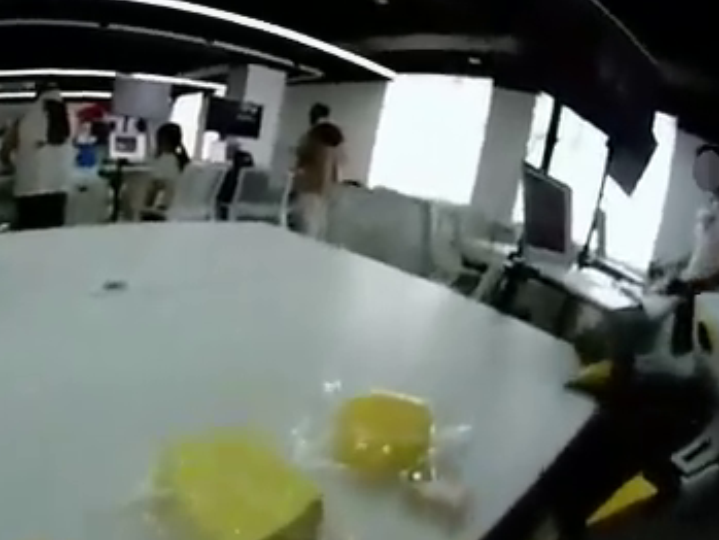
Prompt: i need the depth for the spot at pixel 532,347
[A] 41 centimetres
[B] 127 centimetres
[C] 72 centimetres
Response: C

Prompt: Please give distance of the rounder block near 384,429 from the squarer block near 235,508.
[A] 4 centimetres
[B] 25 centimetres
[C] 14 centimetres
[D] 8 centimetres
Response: C

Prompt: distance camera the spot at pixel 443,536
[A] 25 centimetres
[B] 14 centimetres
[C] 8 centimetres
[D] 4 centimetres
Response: A

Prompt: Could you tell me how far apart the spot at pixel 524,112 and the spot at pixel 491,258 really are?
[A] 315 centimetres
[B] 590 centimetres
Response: A

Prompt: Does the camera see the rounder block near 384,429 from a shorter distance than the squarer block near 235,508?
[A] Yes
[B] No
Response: B

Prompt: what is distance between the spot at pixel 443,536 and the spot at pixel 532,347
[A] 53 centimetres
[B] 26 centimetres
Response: A

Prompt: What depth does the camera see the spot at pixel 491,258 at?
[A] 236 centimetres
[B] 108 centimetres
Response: A

